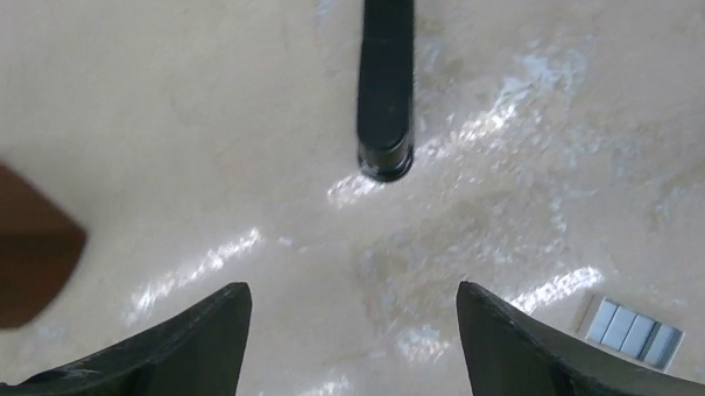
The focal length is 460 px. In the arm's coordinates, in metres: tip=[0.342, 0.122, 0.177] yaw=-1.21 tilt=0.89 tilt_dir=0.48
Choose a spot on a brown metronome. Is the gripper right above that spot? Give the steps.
Brown metronome: at (15, 255)
Spot straight below the gripper: (390, 266)
Offset right in the image: about -0.227 m
Offset up in the image: about 0.009 m
Image right, in the arm's axes = (cos(yaw), sin(yaw)) = (cos(-1.21), sin(-1.21)) = (0.353, -0.936)
Image up, in the arm's axes = (-sin(yaw), cos(yaw)) = (0.936, 0.353)
Move = offset right * image right + offset up * image up = -0.227 * (0.353, -0.936) + 0.009 * (0.936, 0.353) = (-0.072, 0.216) m
Goal = tip + move = (0.342, 0.122) + (-0.072, 0.216) = (0.270, 0.338) m
Length of the move = sqrt((-0.072)^2 + 0.216^2) = 0.228 m
Lined up (within 0.02 m)? 0.228 >= 0.02, so no
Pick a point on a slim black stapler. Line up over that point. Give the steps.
Slim black stapler: at (386, 69)
Spot straight below the gripper: (390, 266)
Offset right in the image: about 0.004 m
Offset up in the image: about 0.106 m
Image right, in the arm's axes = (cos(yaw), sin(yaw)) = (cos(-1.21), sin(-1.21)) = (0.353, -0.936)
Image up, in the arm's axes = (-sin(yaw), cos(yaw)) = (0.936, 0.353)
Move = offset right * image right + offset up * image up = 0.004 * (0.353, -0.936) + 0.106 * (0.936, 0.353) = (0.101, 0.034) m
Goal = tip + move = (0.342, 0.122) + (0.101, 0.034) = (0.443, 0.156) m
Length of the move = sqrt(0.101^2 + 0.034^2) = 0.107 m
Lined up before moving (within 0.02 m)? 0.107 >= 0.02, so no
